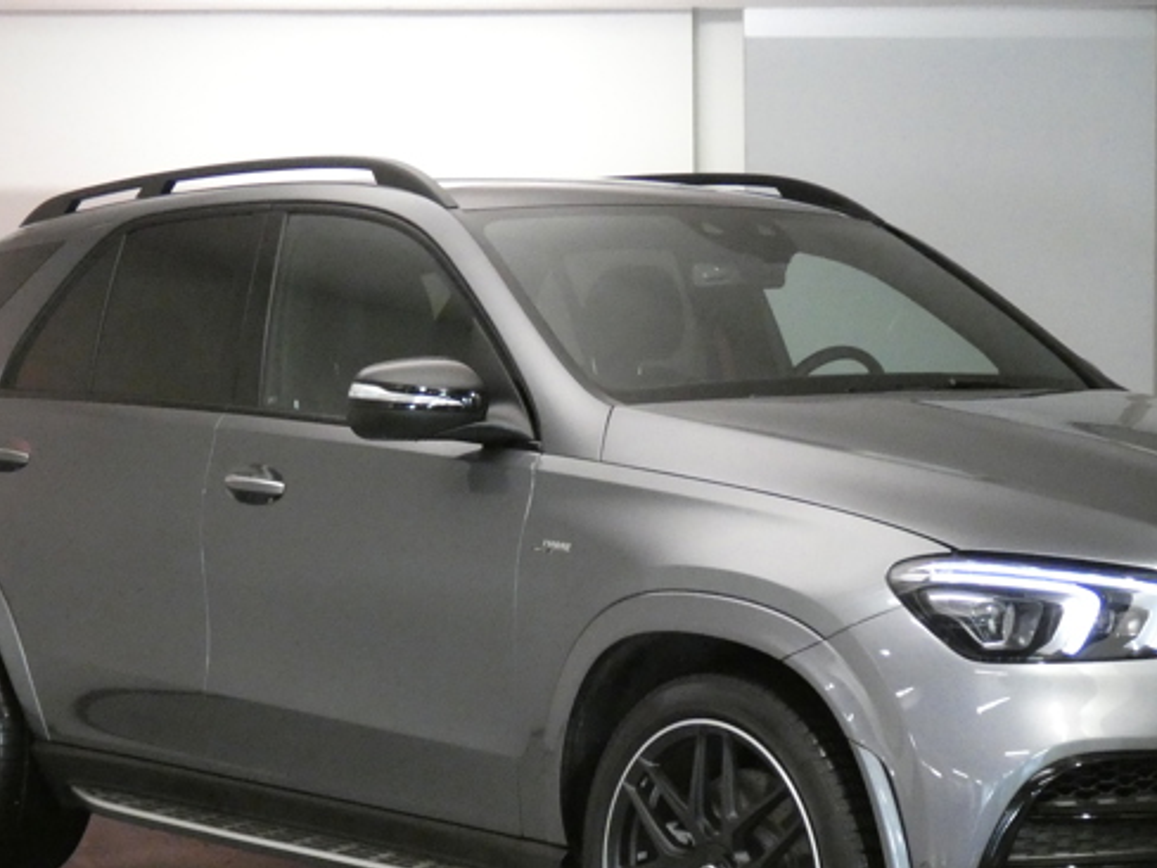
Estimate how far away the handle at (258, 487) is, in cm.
625.2
